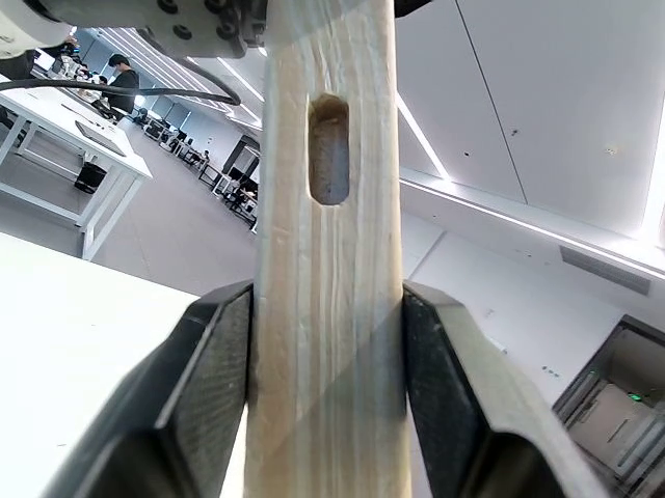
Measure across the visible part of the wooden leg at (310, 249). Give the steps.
Physical size ≈ 3.9 cm
Edge pixels: (260, 249), (399, 249)
Size in the image = 399 - 260 = 139 px
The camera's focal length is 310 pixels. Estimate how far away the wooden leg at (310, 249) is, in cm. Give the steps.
Depth = focal length · physical size / size in the image = 310 · 3.9 / 139 = 8.7 cm
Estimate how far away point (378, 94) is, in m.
0.098
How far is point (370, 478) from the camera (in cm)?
7.8
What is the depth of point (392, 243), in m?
0.089
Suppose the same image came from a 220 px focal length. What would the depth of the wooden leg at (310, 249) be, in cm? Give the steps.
Depth = focal length · physical size / size in the image = 220 · 3.9 / 139 = 6.2 cm
